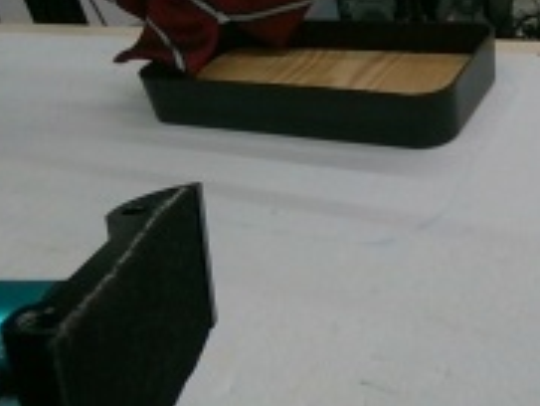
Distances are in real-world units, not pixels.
Operator: what is distance between the spot at (502, 371) and the spot at (105, 282)
Robot: Approx. 15.2cm.
Operator: I'm wondering how far the spot at (270, 347) is from the spot at (457, 347).
Robot: Approx. 6.5cm.
Operator: How far is the spot at (535, 108) from where the picture was taken?
Robot: Approx. 32.4cm.
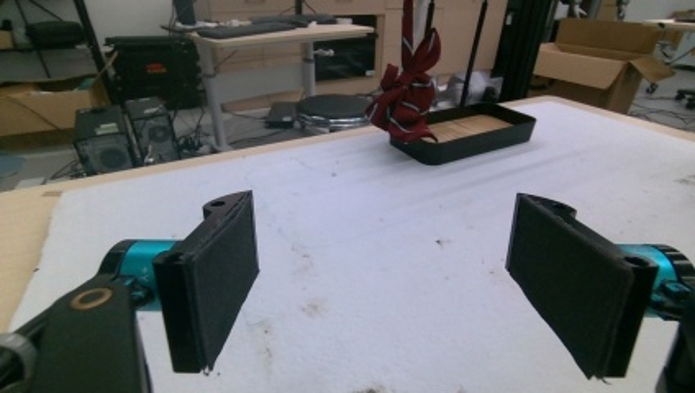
Operator: what is distance between the spot at (192, 228) and the spot at (538, 15)
Robot: Approx. 152.2cm.
Operator: I'm wondering how far the spot at (109, 23) is from the spot at (43, 85).
Robot: Approx. 56.7cm.
Operator: How far is the spot at (109, 23) from where the picture was taken?
Robot: Approx. 226.5cm.
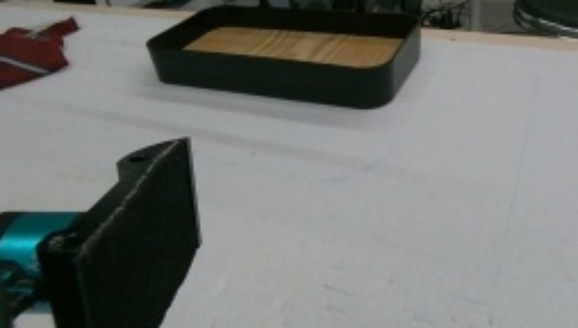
Operator: what is distance between the spot at (133, 194) and the spot at (515, 242)
Robot: Approx. 18.1cm.
Operator: I'm wondering how far the spot at (356, 142) is from the spot at (531, 240).
Robot: Approx. 11.5cm.
Operator: How far is the spot at (240, 121) from where the picture was taken?
Robot: Approx. 33.1cm.
